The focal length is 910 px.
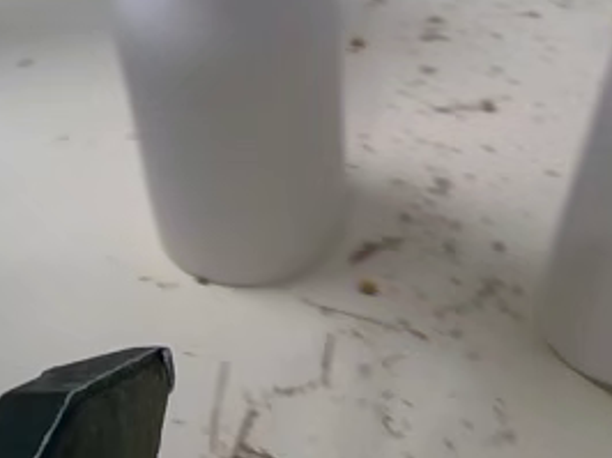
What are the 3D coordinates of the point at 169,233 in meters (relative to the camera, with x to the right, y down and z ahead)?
(-0.051, 0.002, 0.347)

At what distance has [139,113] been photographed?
31.6 cm

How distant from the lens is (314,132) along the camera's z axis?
31.5 centimetres

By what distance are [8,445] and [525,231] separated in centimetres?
31.9

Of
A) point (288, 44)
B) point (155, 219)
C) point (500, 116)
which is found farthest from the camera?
point (500, 116)

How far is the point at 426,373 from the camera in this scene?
31.3cm

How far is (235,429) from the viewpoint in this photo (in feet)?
0.971

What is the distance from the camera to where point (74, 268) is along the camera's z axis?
1.173 ft

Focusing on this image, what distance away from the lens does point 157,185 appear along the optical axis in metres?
0.335

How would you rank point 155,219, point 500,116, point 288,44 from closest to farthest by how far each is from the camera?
point 288,44, point 155,219, point 500,116

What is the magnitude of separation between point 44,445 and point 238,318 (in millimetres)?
265

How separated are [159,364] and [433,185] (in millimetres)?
303

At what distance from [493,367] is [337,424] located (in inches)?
2.37

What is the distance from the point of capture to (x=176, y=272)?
35.4 centimetres

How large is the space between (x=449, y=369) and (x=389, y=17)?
257mm

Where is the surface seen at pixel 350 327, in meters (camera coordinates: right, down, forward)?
(0.017, 0.036, 0.331)

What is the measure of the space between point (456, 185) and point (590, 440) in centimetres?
13.9

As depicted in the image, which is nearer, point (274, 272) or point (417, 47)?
point (274, 272)

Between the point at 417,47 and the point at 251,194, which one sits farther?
the point at 417,47

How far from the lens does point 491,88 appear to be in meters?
0.453

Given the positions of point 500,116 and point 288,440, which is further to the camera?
point 500,116

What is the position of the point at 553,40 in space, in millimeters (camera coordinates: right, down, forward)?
(134, -102, 491)

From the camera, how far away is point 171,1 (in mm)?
281
